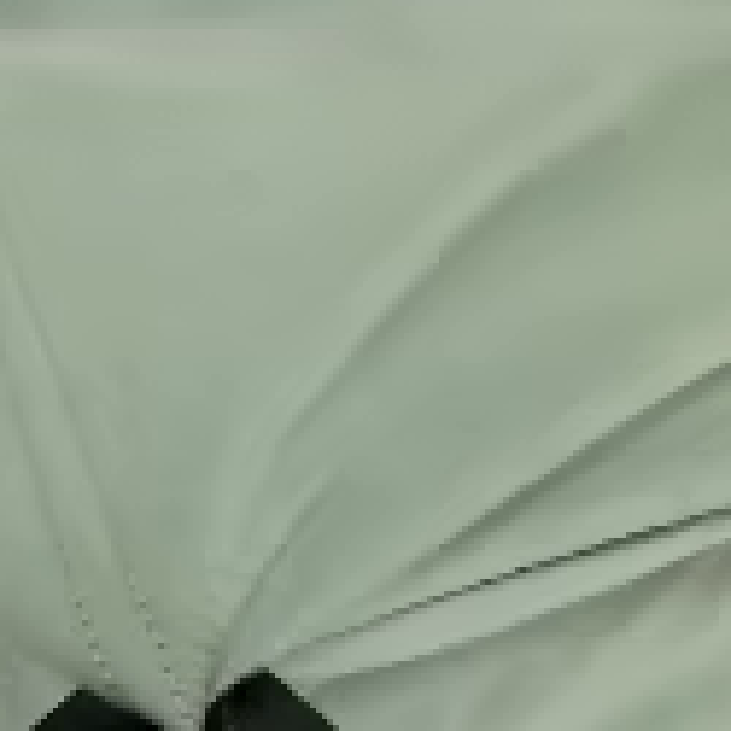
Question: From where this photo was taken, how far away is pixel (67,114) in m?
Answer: 0.238

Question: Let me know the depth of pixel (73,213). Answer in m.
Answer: 0.241

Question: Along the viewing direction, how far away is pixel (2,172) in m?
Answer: 0.234

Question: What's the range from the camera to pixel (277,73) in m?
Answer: 0.256

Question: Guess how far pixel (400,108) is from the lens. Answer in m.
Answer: 0.267

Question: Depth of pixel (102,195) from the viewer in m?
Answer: 0.243

